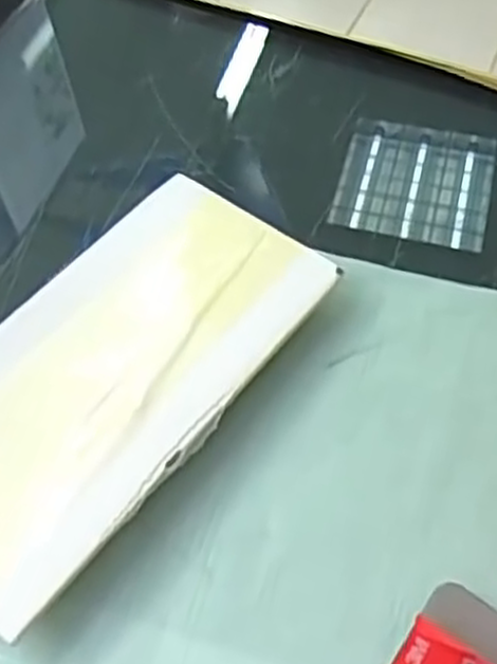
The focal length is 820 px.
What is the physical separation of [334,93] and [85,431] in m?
0.182

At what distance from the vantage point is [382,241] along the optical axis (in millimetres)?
308

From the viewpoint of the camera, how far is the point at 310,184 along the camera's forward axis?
32.4 cm

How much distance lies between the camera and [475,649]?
22.7 centimetres

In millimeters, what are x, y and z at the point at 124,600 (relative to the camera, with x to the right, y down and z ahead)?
(-35, 76, 255)

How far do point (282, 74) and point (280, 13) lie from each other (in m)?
0.039

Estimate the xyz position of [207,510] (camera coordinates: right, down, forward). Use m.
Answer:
(-0.012, 0.054, 0.266)

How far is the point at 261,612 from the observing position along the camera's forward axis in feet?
0.820

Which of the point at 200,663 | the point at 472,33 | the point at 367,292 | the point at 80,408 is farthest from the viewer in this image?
the point at 472,33

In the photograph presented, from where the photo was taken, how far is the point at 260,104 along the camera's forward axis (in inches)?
13.67

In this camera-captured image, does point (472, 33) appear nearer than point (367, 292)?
No

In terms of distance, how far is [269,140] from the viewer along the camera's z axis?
0.333 metres

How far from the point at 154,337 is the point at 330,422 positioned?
65 millimetres

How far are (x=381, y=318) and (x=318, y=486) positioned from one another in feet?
0.215

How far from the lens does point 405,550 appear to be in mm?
257

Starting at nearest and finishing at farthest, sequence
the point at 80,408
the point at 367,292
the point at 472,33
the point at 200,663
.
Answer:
1. the point at 200,663
2. the point at 80,408
3. the point at 367,292
4. the point at 472,33

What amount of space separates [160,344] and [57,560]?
73mm

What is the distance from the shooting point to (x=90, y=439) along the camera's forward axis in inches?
10.46

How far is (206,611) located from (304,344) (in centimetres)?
9.1

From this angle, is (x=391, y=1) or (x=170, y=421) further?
(x=391, y=1)

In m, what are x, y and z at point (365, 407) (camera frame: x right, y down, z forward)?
(0.039, 0.025, 0.278)

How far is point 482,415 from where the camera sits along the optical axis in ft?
0.902

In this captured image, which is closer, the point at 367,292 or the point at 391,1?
the point at 367,292
